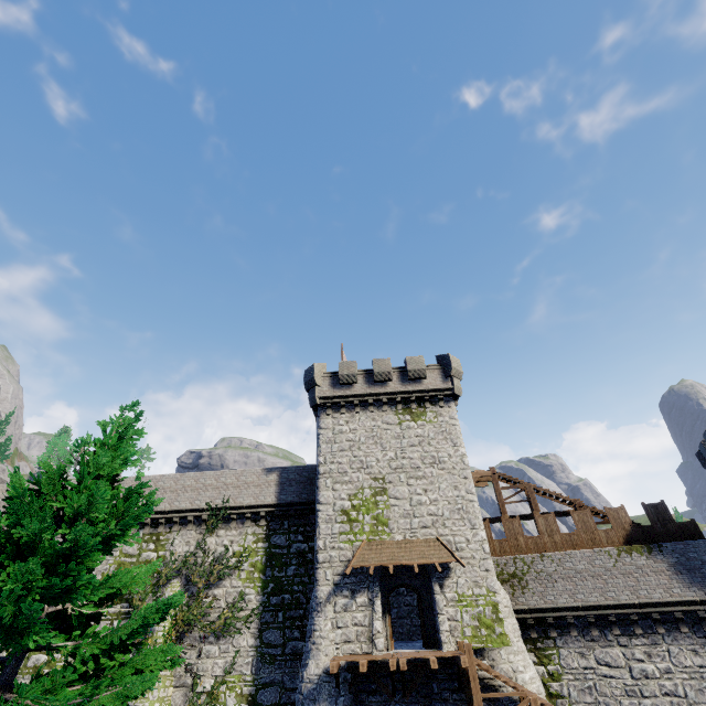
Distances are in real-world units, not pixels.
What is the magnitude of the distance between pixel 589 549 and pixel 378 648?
12948 millimetres

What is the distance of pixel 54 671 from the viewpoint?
5.30m

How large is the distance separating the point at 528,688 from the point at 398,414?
15.0 meters

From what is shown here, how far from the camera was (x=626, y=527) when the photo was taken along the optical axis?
67.7 feet

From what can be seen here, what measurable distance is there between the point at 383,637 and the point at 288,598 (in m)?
6.62

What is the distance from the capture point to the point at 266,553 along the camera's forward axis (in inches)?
904

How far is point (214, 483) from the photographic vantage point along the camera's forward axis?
25.4 meters

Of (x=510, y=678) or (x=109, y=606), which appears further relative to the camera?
(x=510, y=678)

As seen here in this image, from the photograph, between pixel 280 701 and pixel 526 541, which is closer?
pixel 280 701

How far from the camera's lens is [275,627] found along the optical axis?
20.7 m

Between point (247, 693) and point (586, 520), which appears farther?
point (586, 520)

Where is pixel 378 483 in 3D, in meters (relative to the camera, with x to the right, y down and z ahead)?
(1.63, 8.22, 22.20)

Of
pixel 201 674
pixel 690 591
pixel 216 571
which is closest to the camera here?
pixel 690 591

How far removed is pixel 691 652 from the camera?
17.2m

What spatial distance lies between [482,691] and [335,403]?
16.8 meters

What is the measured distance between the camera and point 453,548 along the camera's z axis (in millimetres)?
19844

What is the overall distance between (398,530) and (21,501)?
18.7 meters

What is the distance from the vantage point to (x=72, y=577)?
16.8 feet

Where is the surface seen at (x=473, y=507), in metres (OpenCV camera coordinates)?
(7.20, 9.23, 21.03)

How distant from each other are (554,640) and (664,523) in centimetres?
913

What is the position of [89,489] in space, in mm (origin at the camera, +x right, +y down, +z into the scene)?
(-4687, 2427, 6289)

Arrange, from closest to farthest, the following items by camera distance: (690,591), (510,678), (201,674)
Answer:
1. (510,678)
2. (690,591)
3. (201,674)

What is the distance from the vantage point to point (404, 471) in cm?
2255
